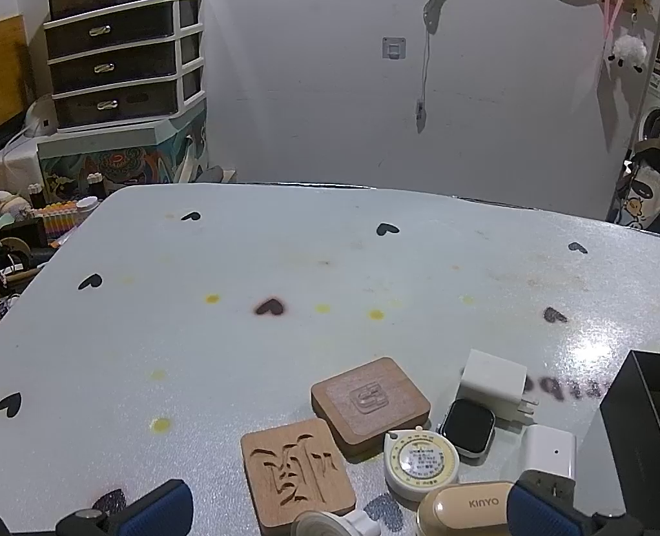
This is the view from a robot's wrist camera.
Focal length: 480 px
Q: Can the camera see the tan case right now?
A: yes
